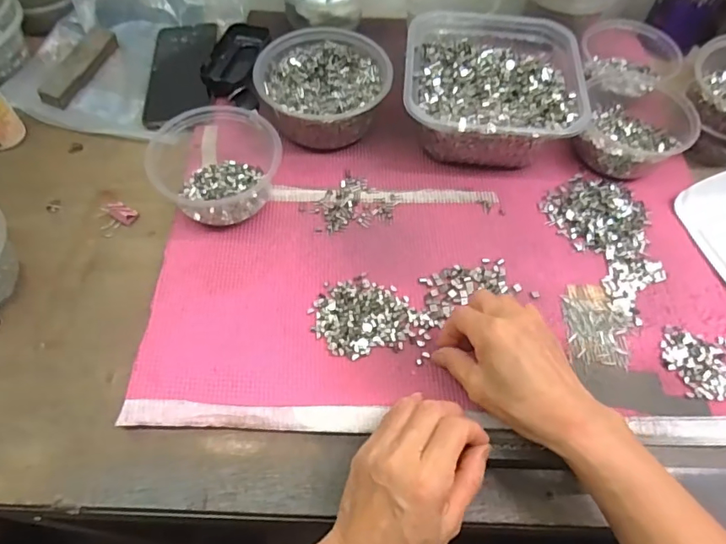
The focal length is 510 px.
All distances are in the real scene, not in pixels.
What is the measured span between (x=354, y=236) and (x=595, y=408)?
25.4 centimetres

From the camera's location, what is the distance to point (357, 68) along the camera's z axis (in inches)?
21.12

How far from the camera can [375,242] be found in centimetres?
47.9

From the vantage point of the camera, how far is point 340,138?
1.702 ft

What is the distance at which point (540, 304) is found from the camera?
0.450 meters

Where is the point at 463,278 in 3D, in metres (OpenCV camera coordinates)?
(0.091, 0.006, 0.456)

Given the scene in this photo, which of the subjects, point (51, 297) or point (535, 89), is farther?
point (535, 89)

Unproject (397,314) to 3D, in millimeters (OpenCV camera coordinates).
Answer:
(29, 37, 435)

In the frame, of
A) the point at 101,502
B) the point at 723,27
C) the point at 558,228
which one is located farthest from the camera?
the point at 723,27

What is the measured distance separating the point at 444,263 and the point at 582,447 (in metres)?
0.203

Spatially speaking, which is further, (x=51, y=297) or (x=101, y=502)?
(x=51, y=297)

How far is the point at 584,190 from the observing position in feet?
1.664

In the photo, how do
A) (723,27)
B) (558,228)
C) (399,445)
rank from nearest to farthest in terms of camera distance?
(399,445) < (558,228) < (723,27)

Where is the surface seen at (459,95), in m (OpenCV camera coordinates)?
(0.101, -0.185, 0.532)

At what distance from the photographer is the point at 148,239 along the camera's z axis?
484 millimetres

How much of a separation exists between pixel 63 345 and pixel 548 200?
0.465m

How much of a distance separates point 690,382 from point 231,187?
0.436 meters

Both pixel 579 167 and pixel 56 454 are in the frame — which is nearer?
pixel 56 454

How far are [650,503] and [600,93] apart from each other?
433 mm

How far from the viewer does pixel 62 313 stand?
0.441m

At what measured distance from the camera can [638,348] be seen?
0.428m

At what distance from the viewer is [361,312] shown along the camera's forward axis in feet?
1.407

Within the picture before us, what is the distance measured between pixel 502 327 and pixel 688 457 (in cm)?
19.7
